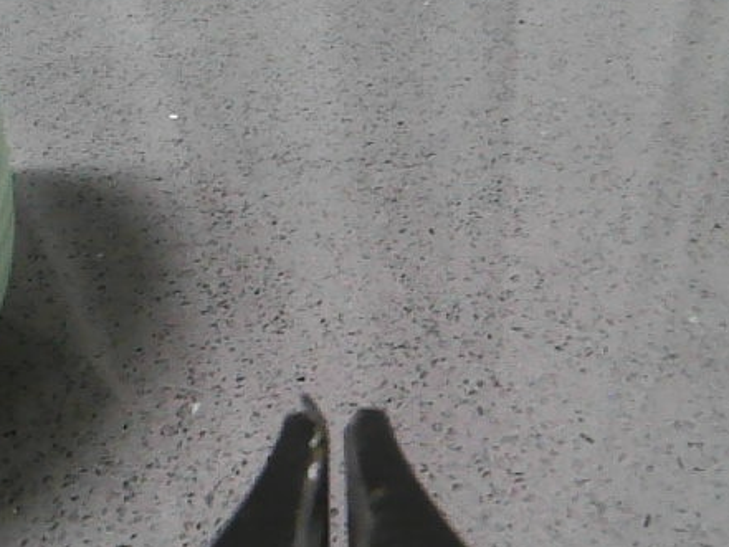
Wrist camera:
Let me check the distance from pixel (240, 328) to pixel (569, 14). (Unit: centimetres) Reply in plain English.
Roughly 27.0cm.
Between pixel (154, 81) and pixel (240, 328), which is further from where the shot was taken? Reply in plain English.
My answer is pixel (154, 81).
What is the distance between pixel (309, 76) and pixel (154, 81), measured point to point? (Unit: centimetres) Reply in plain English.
Somewhere around 8.3cm.
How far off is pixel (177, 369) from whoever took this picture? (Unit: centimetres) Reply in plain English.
Its depth is about 27.4cm.
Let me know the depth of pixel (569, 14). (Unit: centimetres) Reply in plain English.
The depth is 44.0cm.
